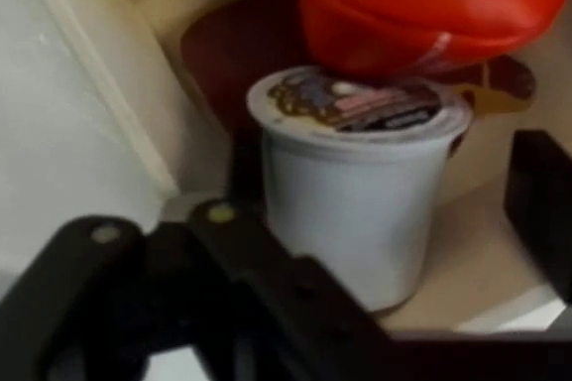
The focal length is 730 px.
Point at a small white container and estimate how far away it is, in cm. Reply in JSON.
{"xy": [359, 139], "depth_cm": 14.1}
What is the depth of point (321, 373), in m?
0.080
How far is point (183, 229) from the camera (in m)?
0.126
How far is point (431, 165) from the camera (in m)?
0.148
